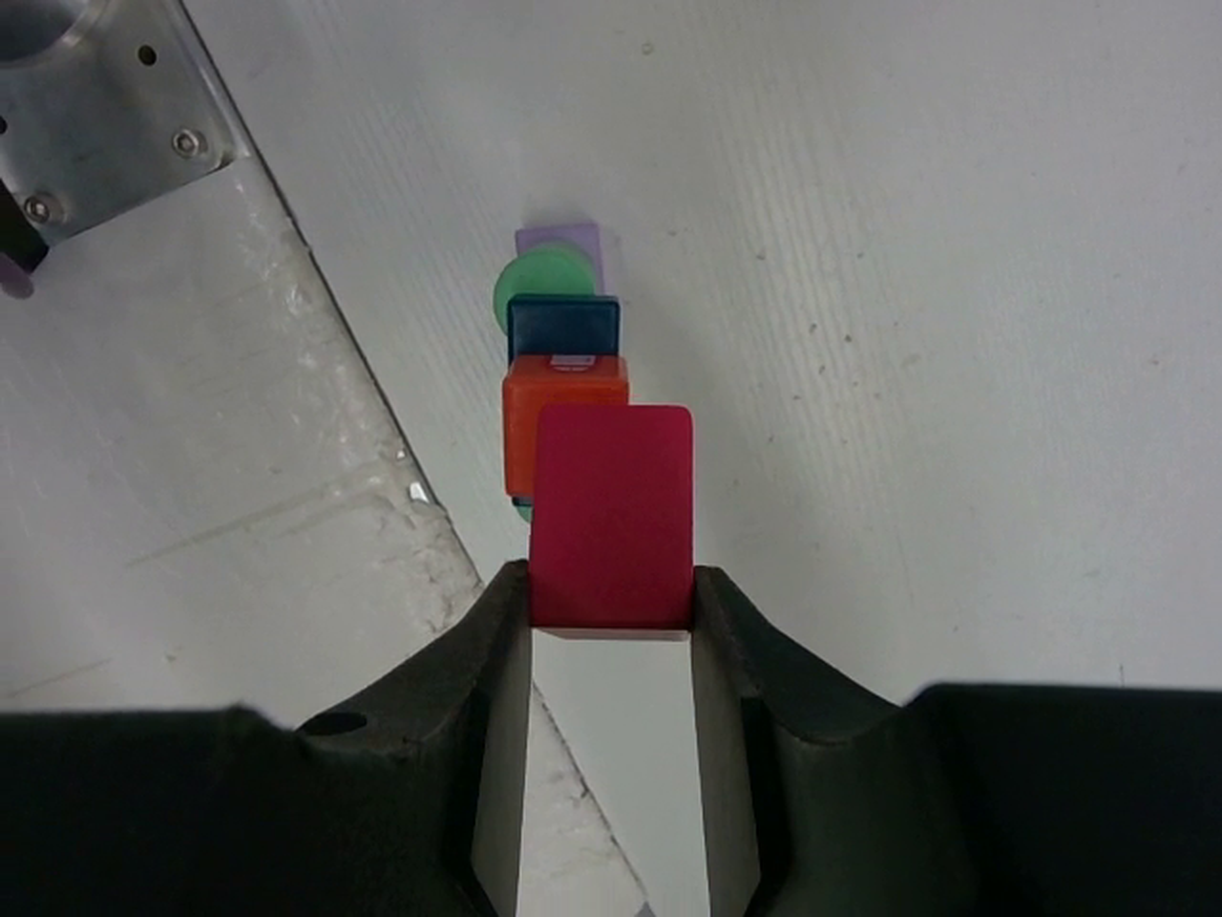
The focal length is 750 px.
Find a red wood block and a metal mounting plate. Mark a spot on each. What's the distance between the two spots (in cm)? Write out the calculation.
Red wood block: at (613, 467), depth ≈ 13.9 cm
Metal mounting plate: at (117, 113), depth ≈ 25.5 cm
Offset in the image plane ≈ 21.1 cm
Depth offset = 25.5 - 13.9 = 11.6 cm
Total distance = √(offset in the image plane² + depth offset²) = √(21.1² + 11.6²) = 24.1 cm
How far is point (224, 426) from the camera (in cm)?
30.4
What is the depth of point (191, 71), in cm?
25.6
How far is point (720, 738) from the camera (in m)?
0.106
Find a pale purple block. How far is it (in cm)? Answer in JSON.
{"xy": [579, 234], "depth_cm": 27.4}
